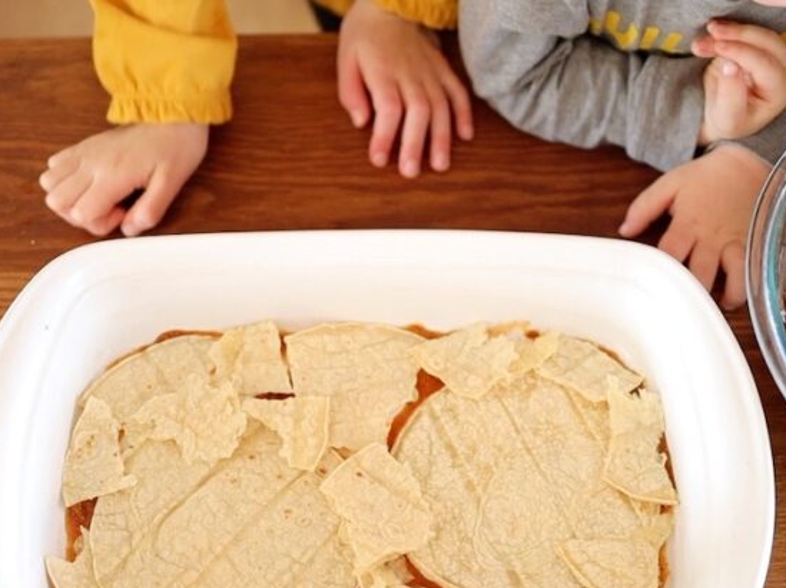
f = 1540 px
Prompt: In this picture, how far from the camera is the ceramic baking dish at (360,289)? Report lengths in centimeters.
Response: About 72.5 centimeters.

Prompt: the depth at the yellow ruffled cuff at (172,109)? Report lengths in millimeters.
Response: Around 755 millimeters.

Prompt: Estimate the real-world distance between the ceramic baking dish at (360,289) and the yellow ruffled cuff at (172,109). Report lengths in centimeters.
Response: roughly 13.3 centimeters

